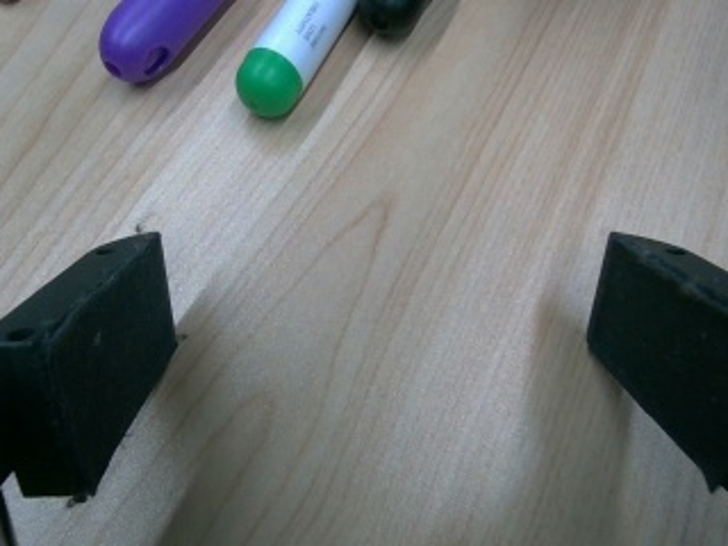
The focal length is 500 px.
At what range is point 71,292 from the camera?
0.061 m

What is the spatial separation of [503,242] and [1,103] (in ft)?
0.415

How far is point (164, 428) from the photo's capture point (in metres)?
0.090

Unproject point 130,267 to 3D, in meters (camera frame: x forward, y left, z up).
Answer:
(0.070, 0.034, 0.001)

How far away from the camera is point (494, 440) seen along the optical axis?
0.303 feet

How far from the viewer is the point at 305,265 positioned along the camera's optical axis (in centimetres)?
10.5

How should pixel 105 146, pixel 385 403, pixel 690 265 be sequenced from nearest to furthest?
pixel 690 265, pixel 385 403, pixel 105 146

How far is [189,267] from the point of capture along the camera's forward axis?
10.4 centimetres

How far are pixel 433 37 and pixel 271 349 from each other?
0.307 ft

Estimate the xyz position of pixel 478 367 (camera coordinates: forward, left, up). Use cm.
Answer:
(9.8, -2.2, -1.9)

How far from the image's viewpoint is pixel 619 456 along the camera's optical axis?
9.2 cm

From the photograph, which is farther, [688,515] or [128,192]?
[128,192]

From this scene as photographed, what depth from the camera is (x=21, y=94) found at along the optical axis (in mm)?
120

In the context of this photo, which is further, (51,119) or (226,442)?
(51,119)

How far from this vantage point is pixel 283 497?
3.42 inches

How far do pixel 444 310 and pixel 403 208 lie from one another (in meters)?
0.025

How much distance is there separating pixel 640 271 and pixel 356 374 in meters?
0.052
